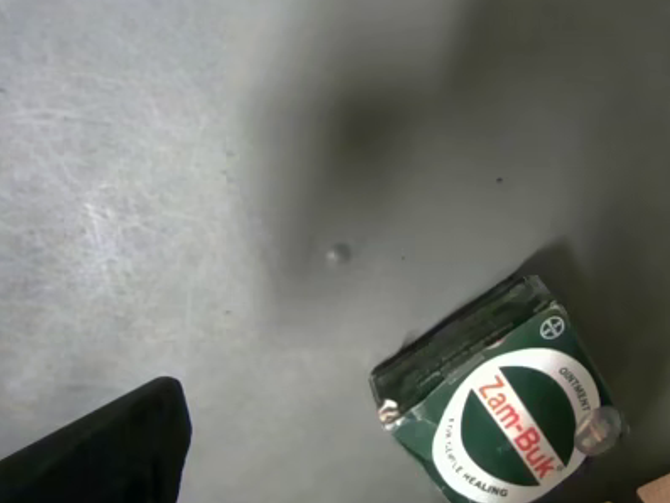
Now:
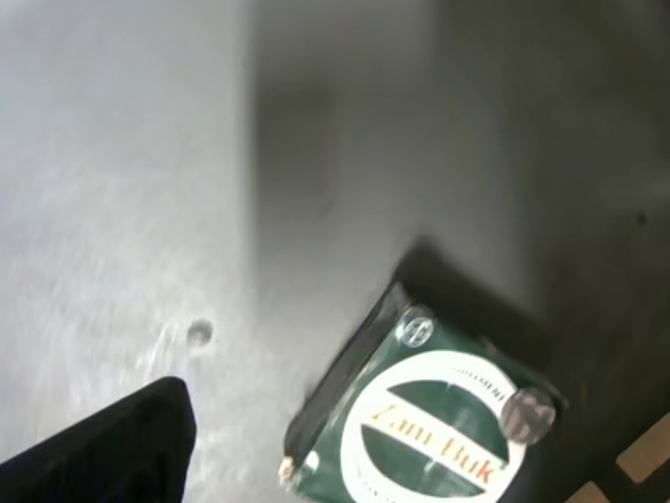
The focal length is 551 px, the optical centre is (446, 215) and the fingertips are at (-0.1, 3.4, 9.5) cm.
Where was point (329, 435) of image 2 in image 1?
[441, 392]
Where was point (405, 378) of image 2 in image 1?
[522, 363]
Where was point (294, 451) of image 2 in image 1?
[394, 395]
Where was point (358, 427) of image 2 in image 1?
[466, 393]
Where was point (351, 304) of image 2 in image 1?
[479, 276]
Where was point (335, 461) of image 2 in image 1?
[436, 417]
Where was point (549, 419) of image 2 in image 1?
[612, 439]
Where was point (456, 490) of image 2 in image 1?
[515, 476]
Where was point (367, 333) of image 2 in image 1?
[492, 308]
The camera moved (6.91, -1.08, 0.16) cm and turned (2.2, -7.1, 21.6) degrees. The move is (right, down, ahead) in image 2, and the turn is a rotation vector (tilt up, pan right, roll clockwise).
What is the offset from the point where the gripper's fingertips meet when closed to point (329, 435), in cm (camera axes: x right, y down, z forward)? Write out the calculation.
Same point in image 1: (441, 392)
Lens distortion: small
With the camera's turn undone = (441, 392) rotated by (-2.2, 7.1, -21.6) degrees = (580, 394)
Parallax in x = 580 - 329 = 251 px
Pixels from centre = 580 - 446 = 134 px
Depth = (focal length * move right - pixels from centre * move ahead) / parallax = (551 * 6.91 - 134 * 0.16) / 251 = (3807.41 - 21.44) / 251 = 3785.97 / 251 = 15.1 cm
Right of the camera = (x - centre x) * depth / focal length = (329 - 446) * 15.1 / 551 = -3.2 cm
Down from the camera = (y - centre y) * depth / focal length = (435 - 215) * 15.1 / 551 = 6.0 cm
Offset = (right, down, depth) - fingertips = (-3.2, 6.0, 15.1) - (-0.1, 3.4, 9.5) = (-3.1, 2.6, 5.6) cm
If I closed now, would that point be between the fingertips? no
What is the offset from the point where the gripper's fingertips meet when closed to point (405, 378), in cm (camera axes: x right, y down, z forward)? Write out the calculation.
Same point in image 1: (522, 363)
Lens distortion: small
With the camera's turn undone = (522, 363) rotated by (-2.2, 7.1, -21.6) degrees = (649, 337)
Parallax in x = 649 - 405 = 244 px
Pixels from centre = 649 - 446 = 203 px
Depth = (focal length * move right - pixels from centre * move ahead) / parallax = (551 * 6.91 - 203 * 0.16) / 244 = (3807.41 - 32.48) / 244 = 3774.93 / 244 = 15.5 cm
Right of the camera = (x - centre x) * depth / focal length = (405 - 446) * 15.5 / 551 = -1.2 cm
Down from the camera = (y - centre y) * depth / focal length = (378 - 215) * 15.5 / 551 = 4.6 cm
Offset = (right, down, depth) - fingertips = (-1.2, 4.6, 15.5) - (-0.1, 3.4, 9.5) = (-1.1, 1.2, 6.0) cm
If I closed now, would that point be between the fingertips? no
